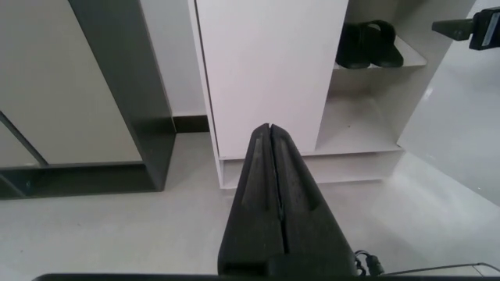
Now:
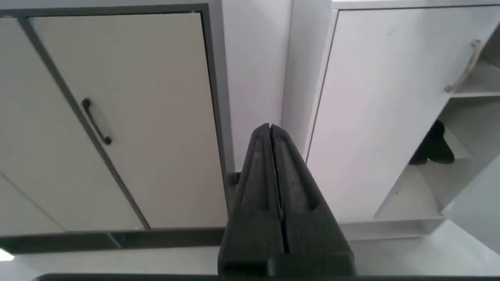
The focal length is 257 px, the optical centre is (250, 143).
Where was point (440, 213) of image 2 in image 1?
[396, 144]
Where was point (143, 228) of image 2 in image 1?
[38, 164]
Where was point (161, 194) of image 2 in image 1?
[38, 107]
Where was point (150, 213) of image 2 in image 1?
[37, 139]
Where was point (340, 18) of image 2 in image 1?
out of view
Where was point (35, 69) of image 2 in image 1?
out of view
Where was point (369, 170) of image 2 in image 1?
[290, 64]
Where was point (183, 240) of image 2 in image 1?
[100, 185]
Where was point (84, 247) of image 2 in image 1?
out of view
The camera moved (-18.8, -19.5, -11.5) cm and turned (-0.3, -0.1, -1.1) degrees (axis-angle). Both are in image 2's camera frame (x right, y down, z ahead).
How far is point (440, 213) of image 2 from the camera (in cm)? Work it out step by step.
Same point in image 1: (396, 144)
Lens distortion: small
Without the rotation = (396, 144) rotated by (0.3, 0.1, 1.1) degrees = (397, 145)
Shift in y = 145 − 213 = -68 px
Pixels from centre = 145 − 143 = 2 px
Depth = (focal length × move down − pixels from centre × move ahead) ÷ shift = (257 × (-19.5) − 2 × (-11.5)) ÷ (-68) = (-5011.5 − (-23)) ÷ (-68) = -4988.5 ÷ (-68) = 73.4 cm
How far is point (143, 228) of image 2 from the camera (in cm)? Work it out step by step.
Same point in image 1: (38, 164)
Lens distortion: small
Without the rotation = (38, 164) rotated by (0.3, 0.1, 1.1) degrees = (38, 159)
Shift in x = 38 − 143 = -105 px
Pixels from centre = 38 − 250 = -212 px
Depth = (focal length × move right − pixels from centre × move ahead) ÷ shift = (257 × (-18.8) − (-212) × (-11.5)) ÷ (-105) = (-4831.6 − 2438) ÷ (-105) = -7269.6 ÷ (-105) = 69.2 cm
